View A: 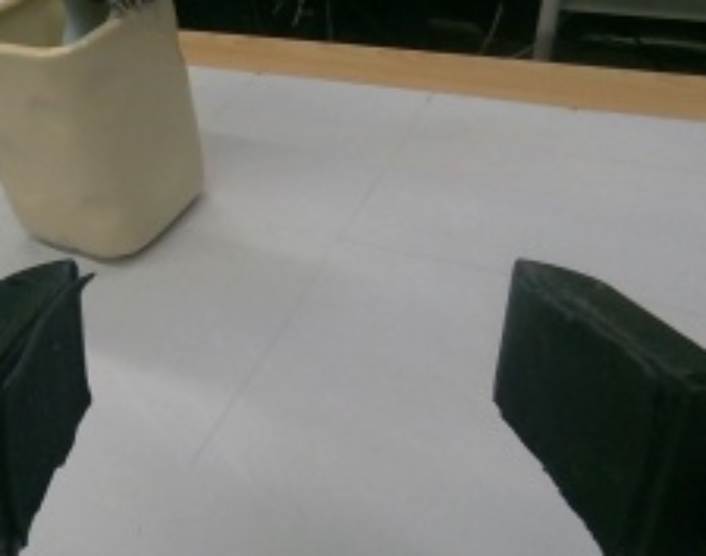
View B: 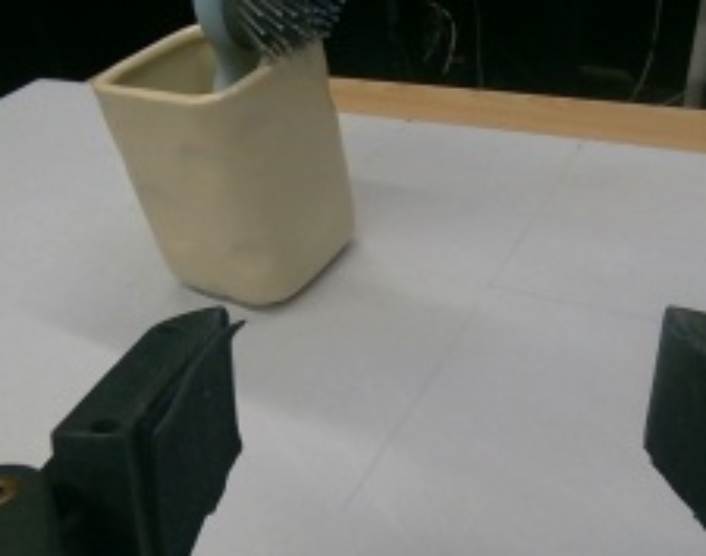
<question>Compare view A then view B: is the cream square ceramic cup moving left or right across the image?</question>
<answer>Right.</answer>
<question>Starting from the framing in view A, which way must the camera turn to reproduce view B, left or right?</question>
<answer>Left.</answer>
